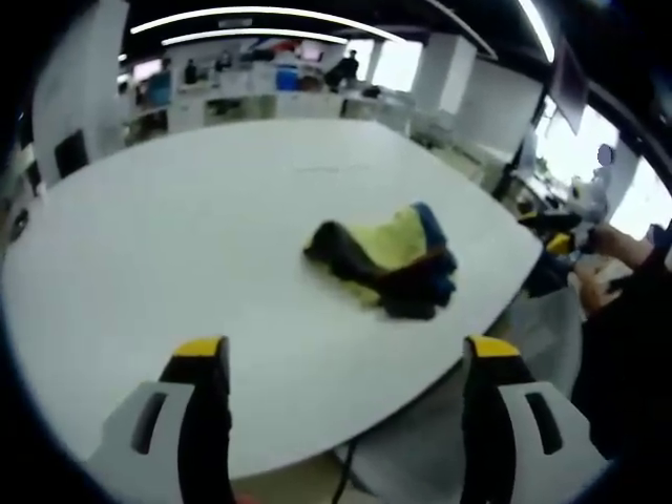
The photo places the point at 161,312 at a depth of 24 cm.
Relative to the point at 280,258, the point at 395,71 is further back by 383 cm.
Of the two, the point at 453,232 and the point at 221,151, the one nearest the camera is the point at 453,232.
